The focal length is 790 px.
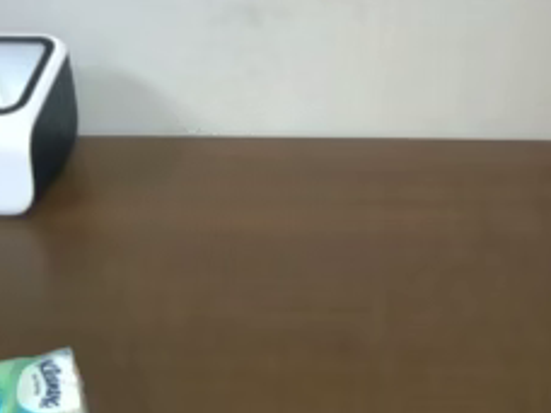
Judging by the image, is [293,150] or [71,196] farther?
[293,150]

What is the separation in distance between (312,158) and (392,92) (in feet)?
0.276

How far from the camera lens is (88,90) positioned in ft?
2.110

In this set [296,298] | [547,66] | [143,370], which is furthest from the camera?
[547,66]

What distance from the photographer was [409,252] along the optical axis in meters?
0.471

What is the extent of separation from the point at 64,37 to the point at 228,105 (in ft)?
0.448

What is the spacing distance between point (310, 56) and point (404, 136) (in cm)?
10.0

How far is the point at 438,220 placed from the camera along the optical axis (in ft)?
1.654

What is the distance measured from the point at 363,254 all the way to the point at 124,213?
0.166m

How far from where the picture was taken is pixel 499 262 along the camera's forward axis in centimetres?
45.9

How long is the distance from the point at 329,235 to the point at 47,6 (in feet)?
0.970

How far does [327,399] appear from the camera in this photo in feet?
1.178

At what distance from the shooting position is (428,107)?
619 millimetres

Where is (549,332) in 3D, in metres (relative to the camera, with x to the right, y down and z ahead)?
(0.142, 0.065, 0.396)

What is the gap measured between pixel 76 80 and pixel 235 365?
34.2cm

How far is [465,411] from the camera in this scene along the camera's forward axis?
13.63 inches

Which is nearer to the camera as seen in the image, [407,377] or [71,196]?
[407,377]

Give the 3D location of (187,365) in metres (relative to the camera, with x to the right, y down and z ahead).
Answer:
(-0.042, 0.078, 0.386)

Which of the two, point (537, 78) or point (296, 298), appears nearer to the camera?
point (296, 298)

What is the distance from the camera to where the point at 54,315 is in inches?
16.90

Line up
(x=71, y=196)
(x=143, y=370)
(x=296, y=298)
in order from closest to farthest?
(x=143, y=370) → (x=296, y=298) → (x=71, y=196)

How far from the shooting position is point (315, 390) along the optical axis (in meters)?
0.365

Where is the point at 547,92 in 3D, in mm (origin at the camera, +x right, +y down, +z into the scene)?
(213, -89, 603)
